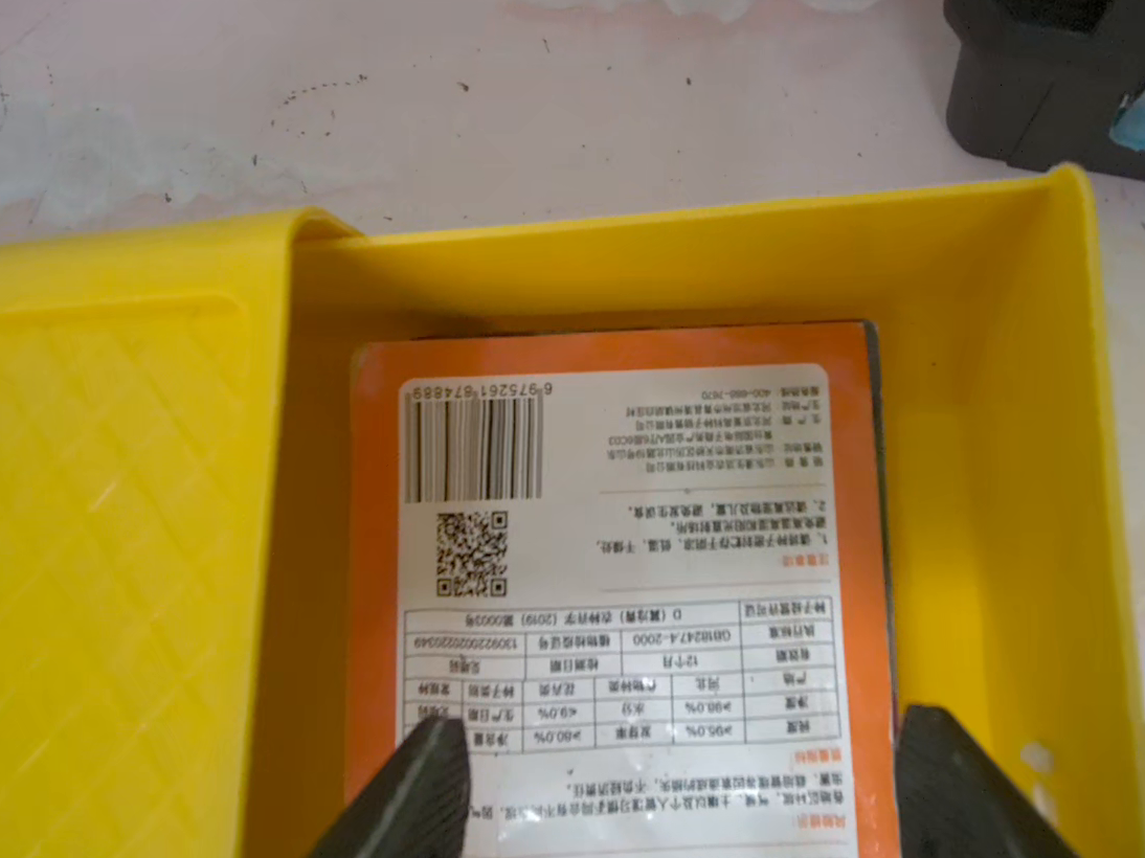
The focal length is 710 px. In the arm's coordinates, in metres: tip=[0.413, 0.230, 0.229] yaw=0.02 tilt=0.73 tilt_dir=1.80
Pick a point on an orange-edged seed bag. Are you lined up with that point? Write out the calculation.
Orange-edged seed bag: pixel (628, 605)
Spot straight below the gripper: (726, 679)
Gap right in the image ≈ -0.020 m
Gap up in the image ≈ 0.013 m
Image right, in the arm's axes = (cos(yaw), sin(yaw)) = (cos(0.02), sin(0.02)) = (1.000, 0.020)
Image up, in the arm's axes = (-sin(yaw), cos(yaw)) = (-0.020, 1.000)
Move = gap right × image right + gap up × image up = -0.020 × (1.000, 0.020) + 0.013 × (-0.020, 1.000) = (-0.020, 0.013) m
New position = tip + move = (0.413, 0.230) + (-0.020, 0.013) = (0.393, 0.243) m
Length of the move = √((-0.020)² + 0.013²) = 0.024 m
Lined up (within 0.02 m)? 0.024 ≥ 0.02, so no
